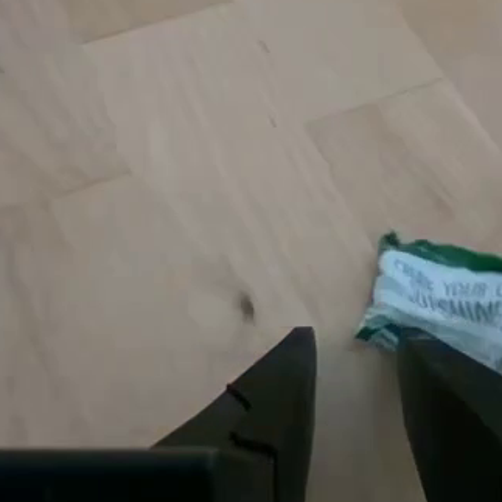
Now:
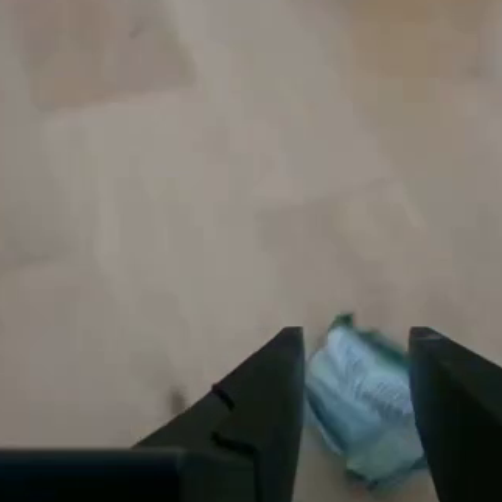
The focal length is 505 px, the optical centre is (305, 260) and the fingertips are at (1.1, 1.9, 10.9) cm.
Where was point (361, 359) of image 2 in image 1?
[423, 272]
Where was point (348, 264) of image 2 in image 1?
[401, 169]
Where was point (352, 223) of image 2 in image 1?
[401, 127]
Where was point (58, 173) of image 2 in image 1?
[106, 98]
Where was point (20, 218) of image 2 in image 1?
[75, 144]
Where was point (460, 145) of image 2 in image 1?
out of view
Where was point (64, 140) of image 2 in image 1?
[109, 66]
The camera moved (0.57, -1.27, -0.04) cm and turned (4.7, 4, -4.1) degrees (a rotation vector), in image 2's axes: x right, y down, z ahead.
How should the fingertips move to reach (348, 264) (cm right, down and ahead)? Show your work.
Same point in image 1: (401, 169)
Lens distortion: small
Corrected for the turn = (401, 169) rotated by (-4.7, -4, 4.1) degrees = (369, 218)
Parallax in y = 218 - 264 = -46 px
Pixels from centre = 218 - 260 = -42 px
Depth = (focal length · move down - pixels from centre · move ahead) / parallax = (505 · (-1.27) - (-42) · (-0.04)) / (-46) = (-641.35 - 1.68) / (-46) = -643.03 / (-46) = 14.0 cm
Right of the camera = (x - centre x) · depth / focal length = (348 - 305) · 14.0 / 505 = 1.2 cm
Down from the camera = (y - centre y) · depth / focal length = (264 - 260) · 14.0 / 505 = 0.1 cm
Offset = (right, down, depth) - fingertips = (1.2, 0.1, 14.0) - (1.1, 1.9, 10.9) = (0.1, -1.8, 3.1) cm
Would the fingertips close on that exact spot? no
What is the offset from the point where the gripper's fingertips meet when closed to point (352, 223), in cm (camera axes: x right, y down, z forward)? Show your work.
Same point in image 1: (401, 127)
Lens distortion: small
Corrected for the turn = (401, 127) rotated by (-4.7, -4, 4.1) degrees = (371, 177)
Parallax in y = 177 - 223 = -46 px
Pixels from centre = 177 - 260 = -83 px
Depth = (focal length · move down - pixels from centre · move ahead) / parallax = (505 · (-1.27) - (-83) · (-0.04)) / (-46) = (-641.35 - 3.32) / (-46) = -644.67 / (-46) = 14.0 cm
Right of the camera = (x - centre x) · depth / focal length = (352 - 305) · 14.0 / 505 = 1.3 cm
Down from the camera = (y - centre y) · depth / focal length = (223 - 260) · 14.0 / 505 = -1.0 cm
Offset = (right, down, depth) - fingertips = (1.3, -1.0, 14.0) - (1.1, 1.9, 10.9) = (0.2, -2.9, 3.1) cm
Would the fingertips close on that exact spot? no
